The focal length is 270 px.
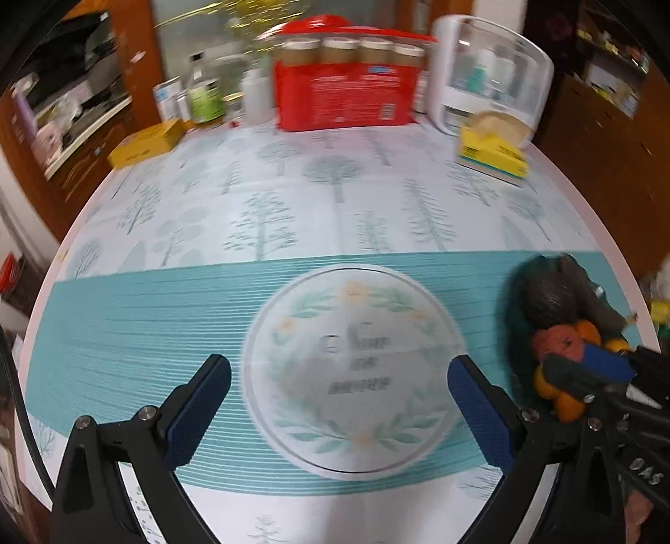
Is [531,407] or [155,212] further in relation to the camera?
[155,212]

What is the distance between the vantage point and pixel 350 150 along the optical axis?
0.42m

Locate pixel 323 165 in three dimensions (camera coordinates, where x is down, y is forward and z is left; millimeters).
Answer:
(-166, 392, 18)

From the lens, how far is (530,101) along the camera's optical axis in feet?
1.24

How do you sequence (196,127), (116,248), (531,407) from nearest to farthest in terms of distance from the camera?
(531,407) < (116,248) < (196,127)

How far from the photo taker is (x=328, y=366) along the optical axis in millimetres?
217

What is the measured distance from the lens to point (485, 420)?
2.77 inches

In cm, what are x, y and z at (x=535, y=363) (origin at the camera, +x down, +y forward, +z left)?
(8.8, 19.5, -19.8)

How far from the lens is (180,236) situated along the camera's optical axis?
0.31 meters

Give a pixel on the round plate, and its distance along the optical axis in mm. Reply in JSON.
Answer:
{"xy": [295, 440], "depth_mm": 179}

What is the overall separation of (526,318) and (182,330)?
35.3 centimetres

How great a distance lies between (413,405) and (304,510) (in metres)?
0.13

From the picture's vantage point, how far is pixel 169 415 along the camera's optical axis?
64 mm

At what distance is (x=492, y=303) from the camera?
0.25 meters

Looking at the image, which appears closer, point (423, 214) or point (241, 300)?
point (241, 300)

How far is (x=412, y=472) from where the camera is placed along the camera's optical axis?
0.16m

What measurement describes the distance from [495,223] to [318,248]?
0.25m

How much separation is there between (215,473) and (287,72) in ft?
1.77
